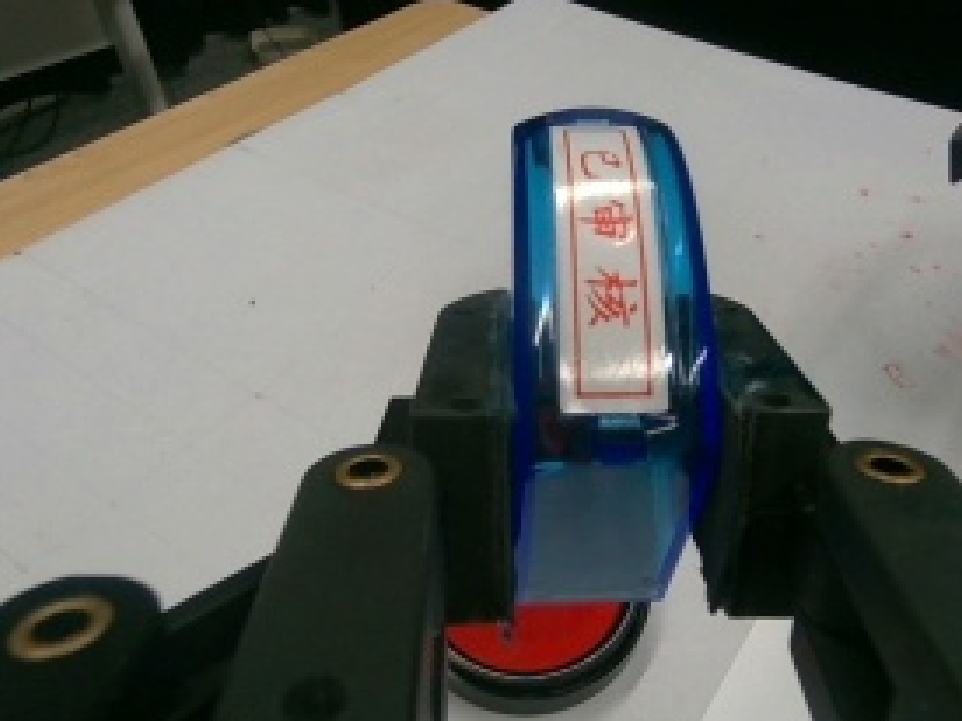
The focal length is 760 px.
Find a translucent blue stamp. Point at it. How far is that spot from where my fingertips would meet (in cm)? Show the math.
Where the fingertips would meet: at (583, 374), depth: about 10.8 cm
Translucent blue stamp: at (613, 320), depth: about 9.2 cm
Forward = object depth - fingertip depth = 9.2 - 10.8 = -1.6 cm
Right of the fingertips: about 0.3 cm
Down from the fingertips: about -0.6 cm
Straight-line distance = sqrt(forward^2 + right^2 + down^2) = sqrt((-1.6)^2 + 0.3^2 + (-0.6)^2) = 1.7 cm
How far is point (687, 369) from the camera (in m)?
0.091
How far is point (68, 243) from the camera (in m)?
0.336
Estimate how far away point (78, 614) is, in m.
0.061
